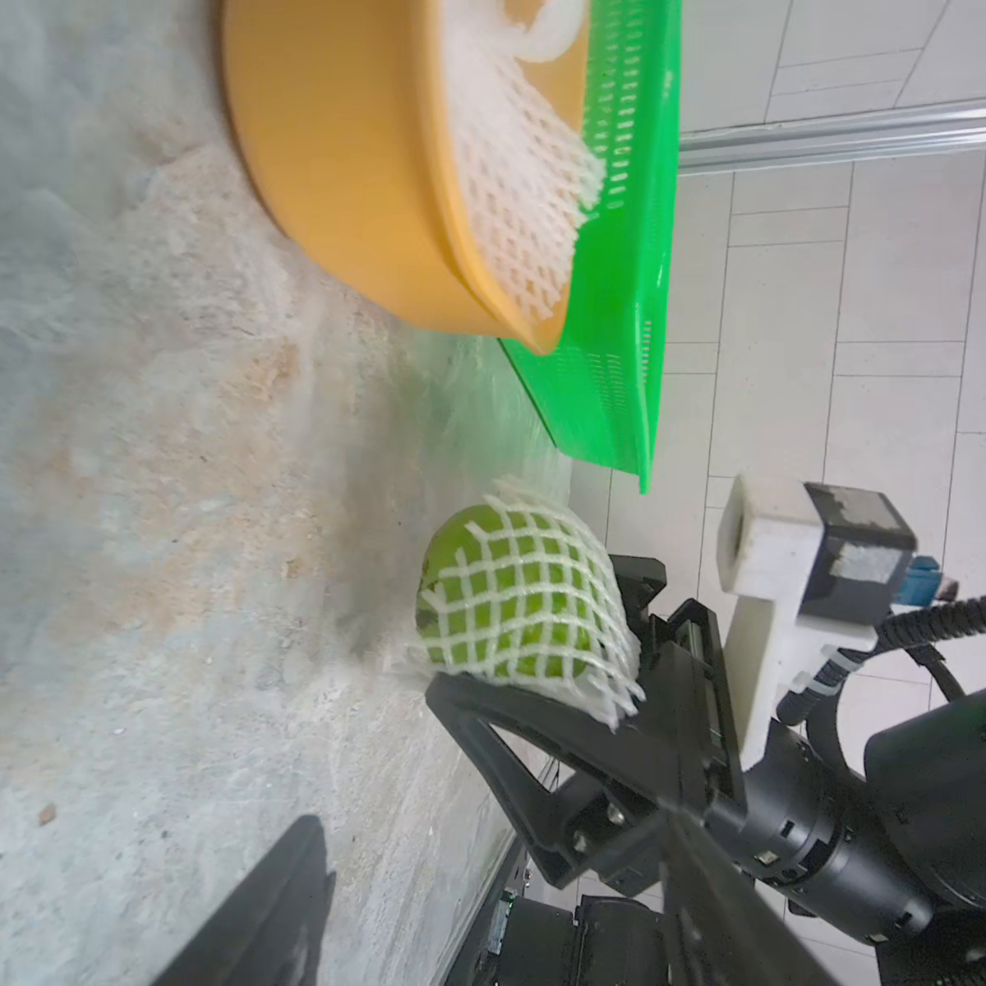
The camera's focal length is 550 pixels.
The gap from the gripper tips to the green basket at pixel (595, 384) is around 30.5 centimetres.
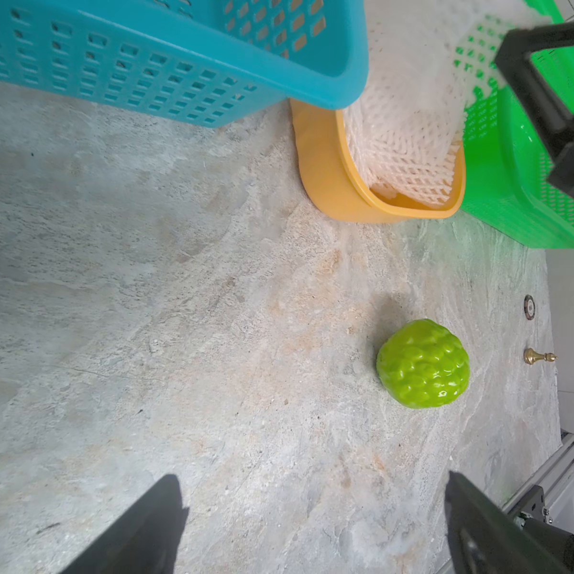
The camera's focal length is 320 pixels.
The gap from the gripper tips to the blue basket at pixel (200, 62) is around 14.1 centimetres.
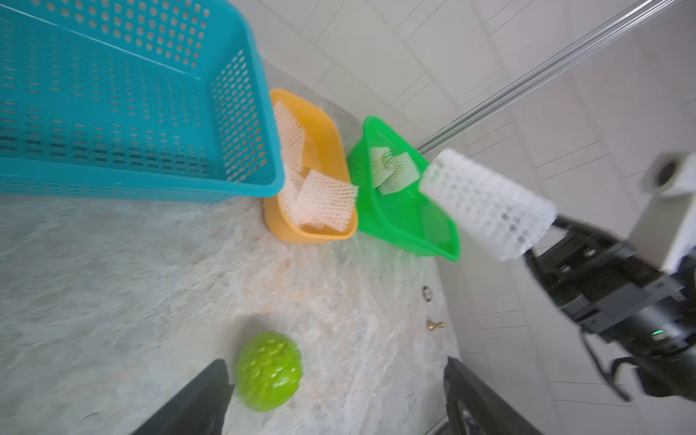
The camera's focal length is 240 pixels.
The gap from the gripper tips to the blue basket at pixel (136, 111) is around 36.6 centimetres.
